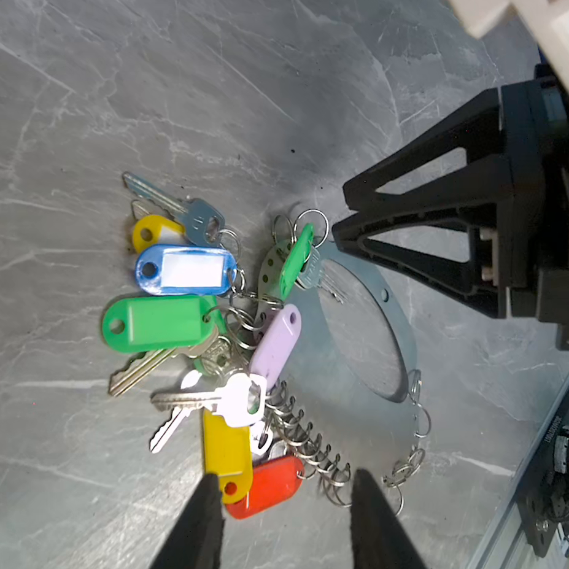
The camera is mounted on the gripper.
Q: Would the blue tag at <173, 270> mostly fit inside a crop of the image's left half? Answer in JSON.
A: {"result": "yes"}
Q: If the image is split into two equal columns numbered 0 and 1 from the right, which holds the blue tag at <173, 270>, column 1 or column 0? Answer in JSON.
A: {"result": "column 1"}
